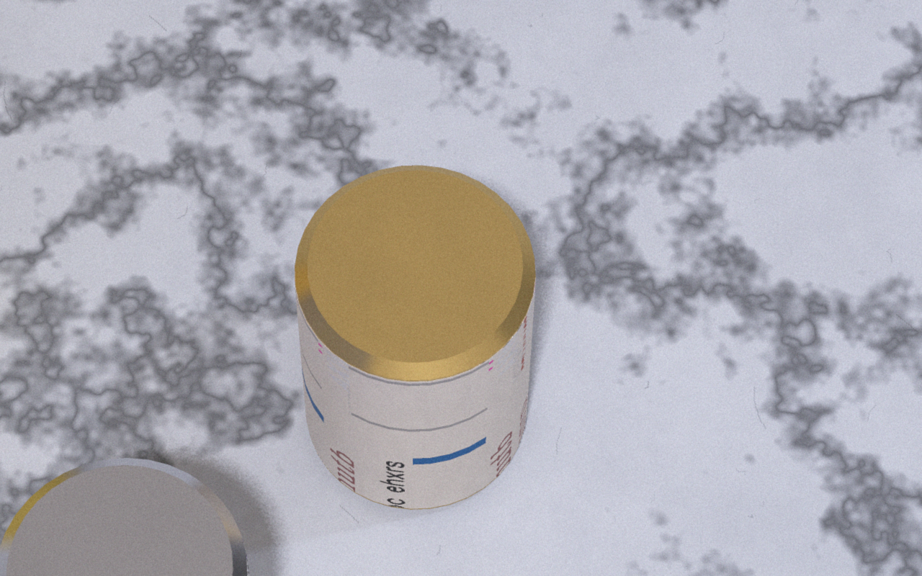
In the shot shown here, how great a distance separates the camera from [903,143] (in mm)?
1119

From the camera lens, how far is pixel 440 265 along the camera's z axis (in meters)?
0.973

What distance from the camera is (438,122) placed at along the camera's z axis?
1121 mm

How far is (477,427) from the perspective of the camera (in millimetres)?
1006

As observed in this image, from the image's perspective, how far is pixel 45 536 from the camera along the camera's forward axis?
932 mm

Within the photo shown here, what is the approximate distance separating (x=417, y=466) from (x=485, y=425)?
28 mm

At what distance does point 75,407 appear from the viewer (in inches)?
42.18

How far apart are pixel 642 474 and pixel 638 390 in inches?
1.21

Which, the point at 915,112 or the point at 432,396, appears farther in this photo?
the point at 915,112

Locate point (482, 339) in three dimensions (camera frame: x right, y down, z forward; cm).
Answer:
(0.7, 1.6, 96.2)

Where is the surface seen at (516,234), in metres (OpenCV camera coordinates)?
(0.017, -0.016, 0.978)

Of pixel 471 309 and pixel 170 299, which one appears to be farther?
pixel 170 299

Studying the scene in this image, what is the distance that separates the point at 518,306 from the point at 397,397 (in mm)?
46

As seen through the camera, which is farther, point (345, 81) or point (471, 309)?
point (345, 81)

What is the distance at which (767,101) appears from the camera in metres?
1.126

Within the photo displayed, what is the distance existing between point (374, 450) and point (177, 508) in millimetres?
96

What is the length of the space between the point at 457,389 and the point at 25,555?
141mm

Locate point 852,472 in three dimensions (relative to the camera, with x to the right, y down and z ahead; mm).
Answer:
(131, 62, 1063)

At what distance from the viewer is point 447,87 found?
112.8 cm

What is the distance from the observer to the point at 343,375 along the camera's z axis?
97.4cm

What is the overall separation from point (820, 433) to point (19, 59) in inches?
12.31
